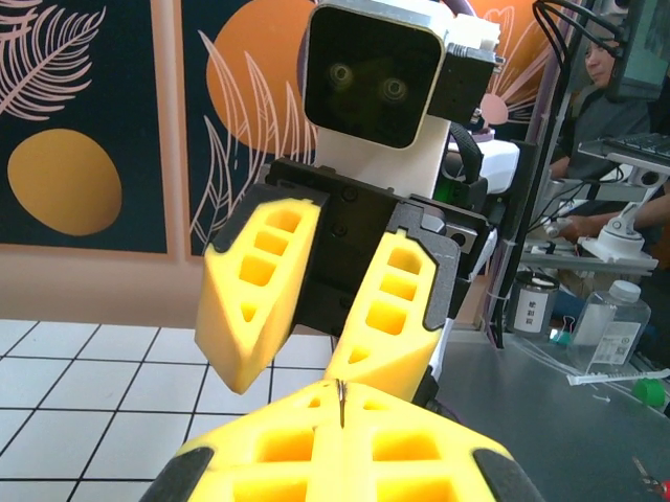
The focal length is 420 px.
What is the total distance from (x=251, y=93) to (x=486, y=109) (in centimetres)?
37.8

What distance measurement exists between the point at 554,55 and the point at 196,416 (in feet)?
2.451

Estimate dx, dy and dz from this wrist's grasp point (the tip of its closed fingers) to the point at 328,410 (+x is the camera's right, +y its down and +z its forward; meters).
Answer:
(-0.002, -0.005, -0.017)

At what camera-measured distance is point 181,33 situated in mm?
601

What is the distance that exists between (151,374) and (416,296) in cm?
59.8

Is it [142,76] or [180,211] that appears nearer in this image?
[142,76]

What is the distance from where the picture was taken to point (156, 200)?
0.702m

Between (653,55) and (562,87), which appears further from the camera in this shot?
(562,87)

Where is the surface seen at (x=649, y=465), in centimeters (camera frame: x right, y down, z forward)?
(42.4, 28.5, 55.0)

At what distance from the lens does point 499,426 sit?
1.929ft

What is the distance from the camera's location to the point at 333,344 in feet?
2.394

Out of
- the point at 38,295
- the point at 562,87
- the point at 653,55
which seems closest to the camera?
the point at 653,55

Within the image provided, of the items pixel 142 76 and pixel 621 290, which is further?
pixel 621 290

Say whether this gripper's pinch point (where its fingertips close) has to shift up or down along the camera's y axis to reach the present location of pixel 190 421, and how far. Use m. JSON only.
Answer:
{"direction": "down", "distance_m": 0.188}

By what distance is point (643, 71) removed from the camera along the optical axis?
52.8cm

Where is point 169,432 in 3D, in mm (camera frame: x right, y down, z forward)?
(-208, 228, 523)

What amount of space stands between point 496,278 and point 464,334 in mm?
122

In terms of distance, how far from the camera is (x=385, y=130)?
0.144m

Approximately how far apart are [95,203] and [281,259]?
0.699m

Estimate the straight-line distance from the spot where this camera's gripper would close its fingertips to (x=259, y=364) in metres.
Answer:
0.030

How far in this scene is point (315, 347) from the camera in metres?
0.715

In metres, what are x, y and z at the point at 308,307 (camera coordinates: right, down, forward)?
(-0.011, 0.024, 0.179)

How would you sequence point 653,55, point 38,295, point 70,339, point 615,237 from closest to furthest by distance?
point 653,55 → point 70,339 → point 38,295 → point 615,237

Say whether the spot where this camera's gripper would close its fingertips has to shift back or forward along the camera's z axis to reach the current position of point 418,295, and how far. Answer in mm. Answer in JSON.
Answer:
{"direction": "forward", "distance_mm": 28}

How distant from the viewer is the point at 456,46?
126 millimetres

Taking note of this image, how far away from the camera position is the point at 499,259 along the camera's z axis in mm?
747

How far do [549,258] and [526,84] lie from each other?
2.081 ft
